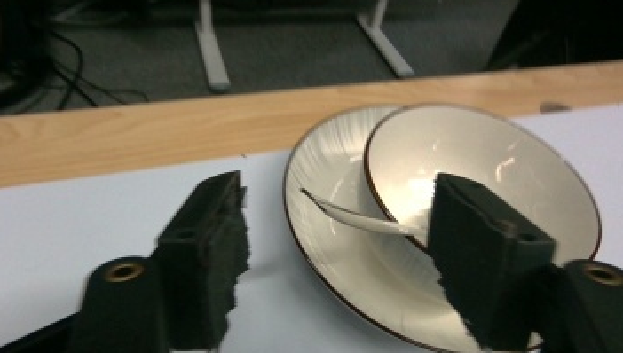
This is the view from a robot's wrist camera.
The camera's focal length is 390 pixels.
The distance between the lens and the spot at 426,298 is 194 mm.
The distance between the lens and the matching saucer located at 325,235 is 226 mm.
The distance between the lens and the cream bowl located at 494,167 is 227 mm.
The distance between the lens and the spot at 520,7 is 1323 mm.
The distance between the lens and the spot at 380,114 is 289 mm.
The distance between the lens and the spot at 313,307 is 207 mm.
